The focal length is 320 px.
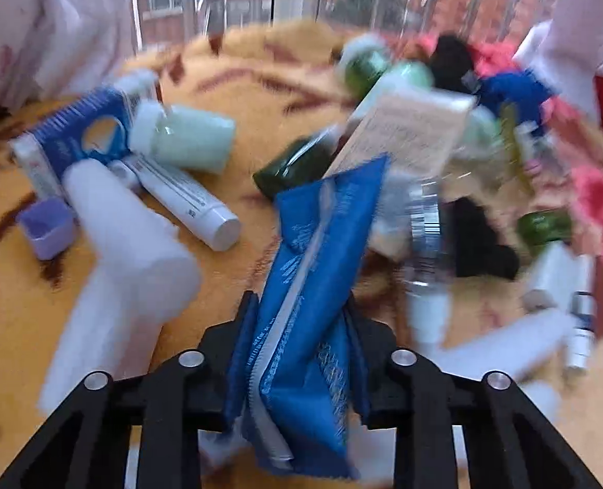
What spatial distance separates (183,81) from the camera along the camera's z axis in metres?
0.268

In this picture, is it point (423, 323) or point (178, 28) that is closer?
point (423, 323)

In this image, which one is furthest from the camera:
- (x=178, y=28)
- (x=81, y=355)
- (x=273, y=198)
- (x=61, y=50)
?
(x=178, y=28)

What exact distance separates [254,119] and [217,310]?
162 mm

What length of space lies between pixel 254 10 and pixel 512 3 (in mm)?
571

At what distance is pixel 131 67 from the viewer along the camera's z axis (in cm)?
28.6

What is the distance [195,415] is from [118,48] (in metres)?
0.390

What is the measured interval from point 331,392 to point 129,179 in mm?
174

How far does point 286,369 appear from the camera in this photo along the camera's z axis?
8.5 cm

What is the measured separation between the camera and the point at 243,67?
28.7 centimetres

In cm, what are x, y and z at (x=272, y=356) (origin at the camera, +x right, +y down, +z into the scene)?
(-0.8, 3.3, 8.8)

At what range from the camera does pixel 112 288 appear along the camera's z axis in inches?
4.67

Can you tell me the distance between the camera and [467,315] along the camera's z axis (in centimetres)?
16.4

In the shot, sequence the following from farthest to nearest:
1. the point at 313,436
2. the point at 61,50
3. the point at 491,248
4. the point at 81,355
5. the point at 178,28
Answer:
the point at 178,28 > the point at 61,50 > the point at 491,248 > the point at 81,355 > the point at 313,436

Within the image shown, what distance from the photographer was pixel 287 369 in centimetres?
8.5

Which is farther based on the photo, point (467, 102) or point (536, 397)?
point (467, 102)

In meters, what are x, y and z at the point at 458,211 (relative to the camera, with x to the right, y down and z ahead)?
(0.083, -0.016, 0.153)

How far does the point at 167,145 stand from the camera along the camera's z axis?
0.603ft

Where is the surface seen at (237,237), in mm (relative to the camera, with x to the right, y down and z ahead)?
(-36, -4, 178)

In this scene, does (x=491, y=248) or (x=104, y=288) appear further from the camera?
(x=491, y=248)

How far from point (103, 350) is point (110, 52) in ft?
1.117

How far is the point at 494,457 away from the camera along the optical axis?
0.048m

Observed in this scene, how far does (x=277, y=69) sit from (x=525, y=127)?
0.851 feet
